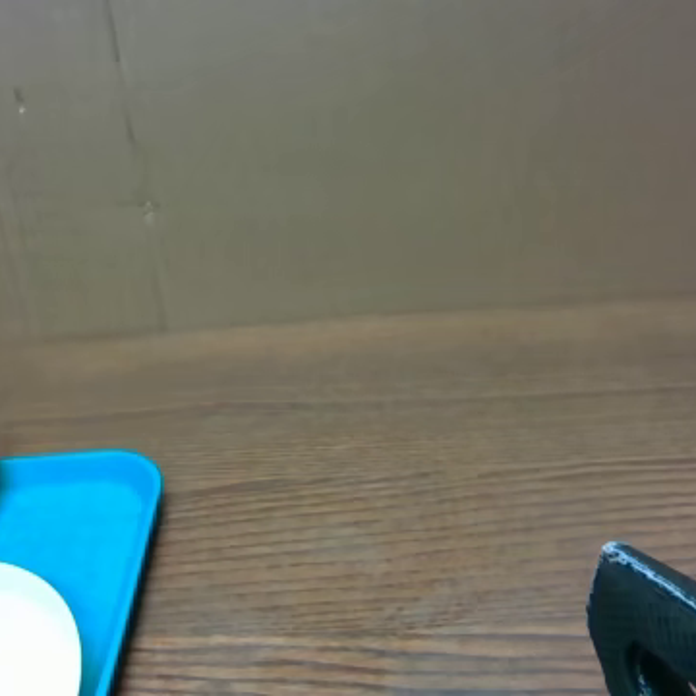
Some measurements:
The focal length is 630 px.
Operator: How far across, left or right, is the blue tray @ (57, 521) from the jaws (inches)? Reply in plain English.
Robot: The left/right gap between the gripper fingers and the blue tray @ (57, 521) measures 5.7in to the left.
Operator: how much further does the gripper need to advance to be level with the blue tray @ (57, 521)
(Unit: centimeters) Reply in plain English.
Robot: Only counting the approach direction, the blue tray @ (57, 521) is forward of the fingertip plane by 23.6cm.
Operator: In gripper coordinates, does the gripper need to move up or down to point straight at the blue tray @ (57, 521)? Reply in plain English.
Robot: For pointing at the blue tray @ (57, 521), the required vertical shift in the gripper's own frame is down.
